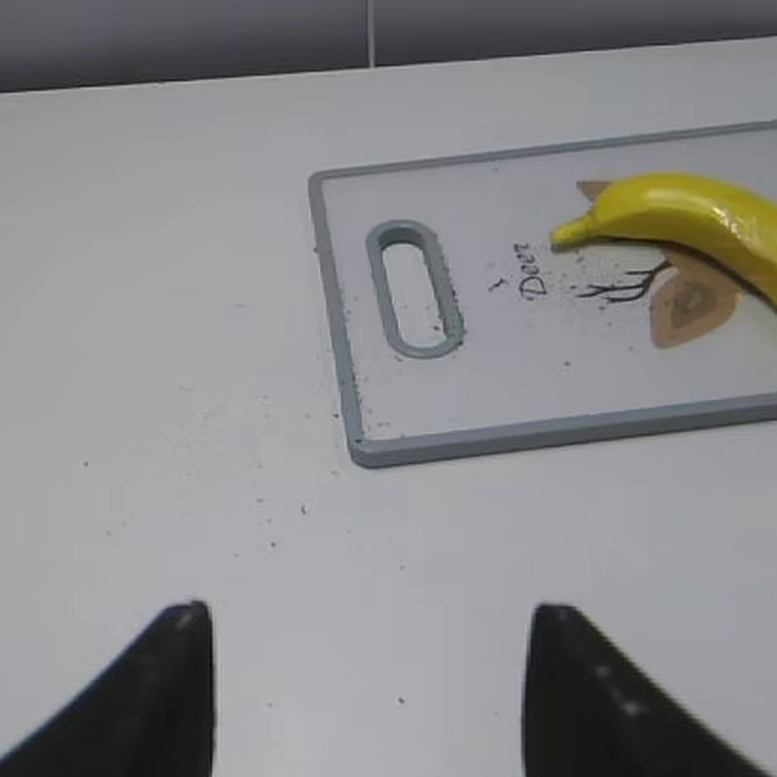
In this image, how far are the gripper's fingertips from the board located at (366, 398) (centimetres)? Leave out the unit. 33.4
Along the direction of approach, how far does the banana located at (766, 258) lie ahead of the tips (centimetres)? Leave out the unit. 36.4
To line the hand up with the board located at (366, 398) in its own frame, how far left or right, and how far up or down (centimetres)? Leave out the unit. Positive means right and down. [0.2, 7.3]
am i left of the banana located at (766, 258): yes
